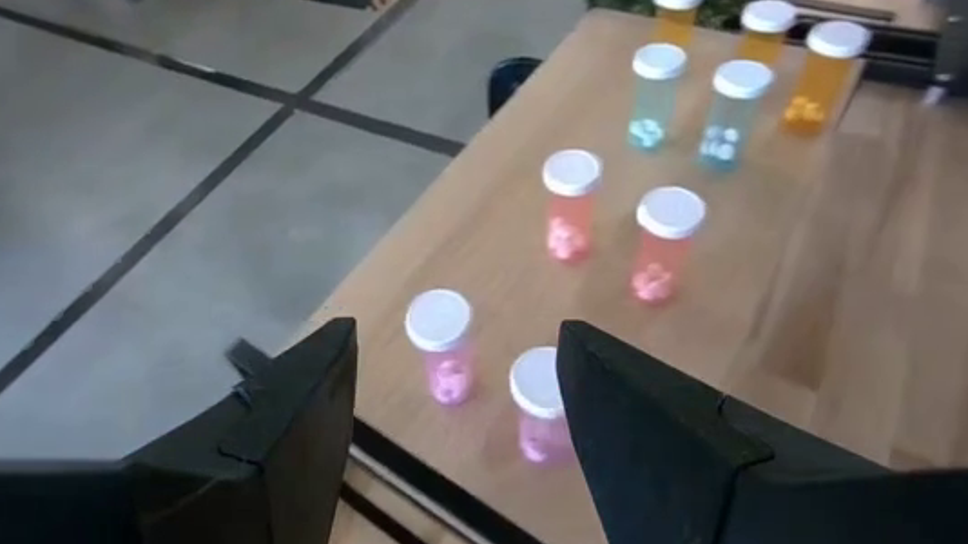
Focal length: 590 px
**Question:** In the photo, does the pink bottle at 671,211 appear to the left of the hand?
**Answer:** No

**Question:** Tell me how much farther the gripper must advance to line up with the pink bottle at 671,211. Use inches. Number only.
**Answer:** 6.0

